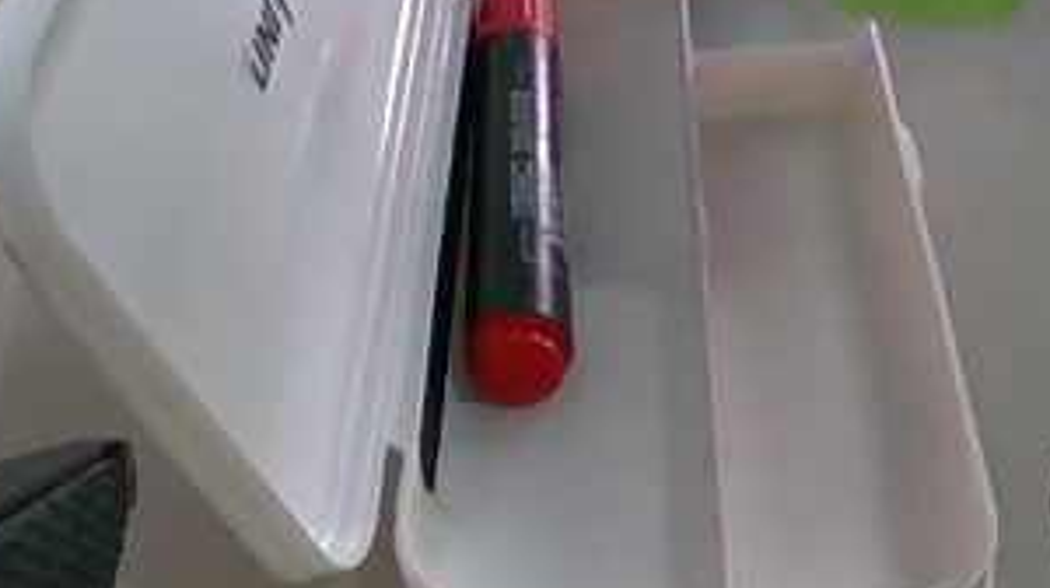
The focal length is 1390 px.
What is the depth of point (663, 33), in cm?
28.3
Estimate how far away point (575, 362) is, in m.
0.226
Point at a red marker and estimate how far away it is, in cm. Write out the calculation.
Pixel: (512, 180)
Endpoints: (467, 185), (558, 185)
Span in pixels = 558 − 467 = 91 px
Actual span ≈ 1.5 cm
Depth = focal length × actual span / span in pixels = 1390 × 1.5 / 91 = 22.9 cm
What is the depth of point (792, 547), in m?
0.197
